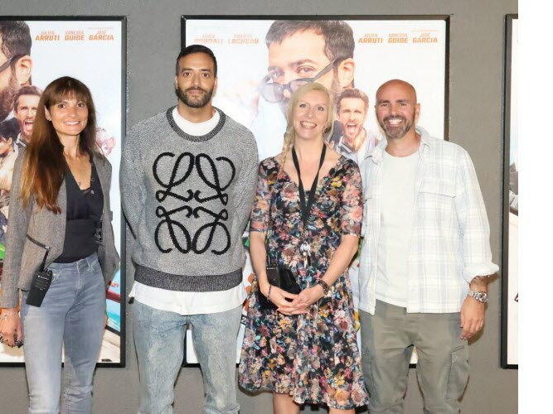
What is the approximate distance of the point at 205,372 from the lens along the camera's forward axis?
2611 mm

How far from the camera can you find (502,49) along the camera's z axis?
3436mm

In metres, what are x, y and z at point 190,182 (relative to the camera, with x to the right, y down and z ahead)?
(-0.36, -0.10, 2.54)

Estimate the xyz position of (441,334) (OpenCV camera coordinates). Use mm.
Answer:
(734, 571, 2745)

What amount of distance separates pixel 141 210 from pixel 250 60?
45.6 inches

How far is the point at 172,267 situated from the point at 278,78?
4.37 ft

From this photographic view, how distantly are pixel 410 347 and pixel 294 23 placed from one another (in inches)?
70.8

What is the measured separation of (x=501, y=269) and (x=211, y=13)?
2159 mm

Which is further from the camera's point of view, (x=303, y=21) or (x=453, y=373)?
(x=303, y=21)

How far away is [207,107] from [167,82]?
0.80 metres

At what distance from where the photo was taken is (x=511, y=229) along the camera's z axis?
136 inches

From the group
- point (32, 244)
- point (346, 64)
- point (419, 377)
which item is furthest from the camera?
point (346, 64)

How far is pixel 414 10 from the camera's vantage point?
11.1 ft

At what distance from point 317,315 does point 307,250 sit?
29cm

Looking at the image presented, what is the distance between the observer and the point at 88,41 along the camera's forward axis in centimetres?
325

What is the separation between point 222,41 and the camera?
329cm

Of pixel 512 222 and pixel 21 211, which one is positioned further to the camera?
pixel 512 222

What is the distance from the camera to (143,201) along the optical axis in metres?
2.64

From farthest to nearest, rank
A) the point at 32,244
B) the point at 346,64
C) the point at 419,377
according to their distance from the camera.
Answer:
1. the point at 346,64
2. the point at 419,377
3. the point at 32,244

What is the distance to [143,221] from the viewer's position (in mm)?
2586

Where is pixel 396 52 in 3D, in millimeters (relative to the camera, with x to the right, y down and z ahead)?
(655, -844, 3347)

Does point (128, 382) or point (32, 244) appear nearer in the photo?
point (32, 244)

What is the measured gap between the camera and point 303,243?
2.70m
